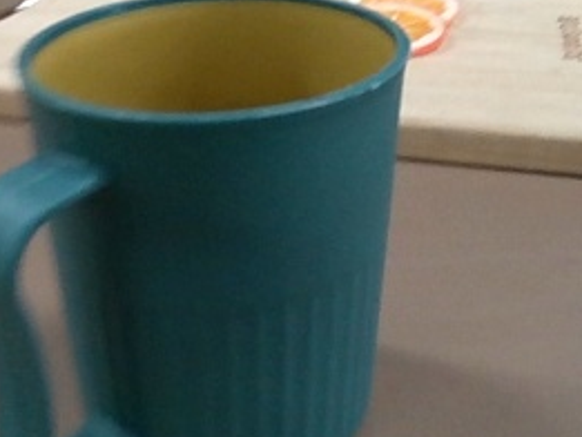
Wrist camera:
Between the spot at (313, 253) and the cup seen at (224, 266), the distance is 1.8 centimeters.
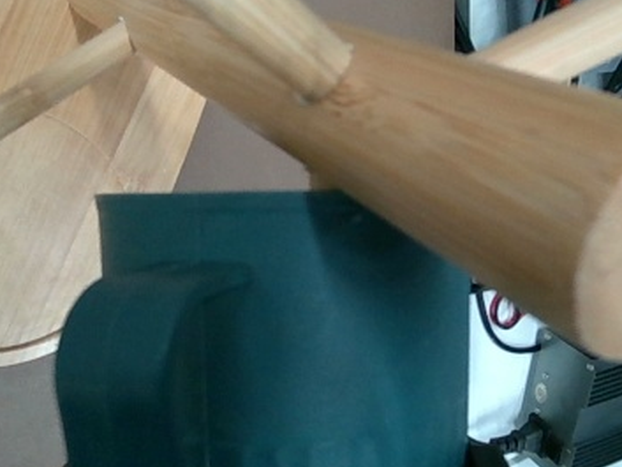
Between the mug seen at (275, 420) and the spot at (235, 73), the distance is 6.0 centimeters.
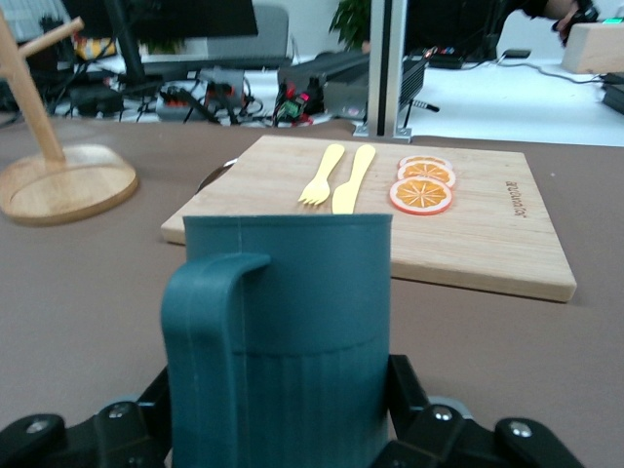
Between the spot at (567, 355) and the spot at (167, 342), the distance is 23.4 centimeters.
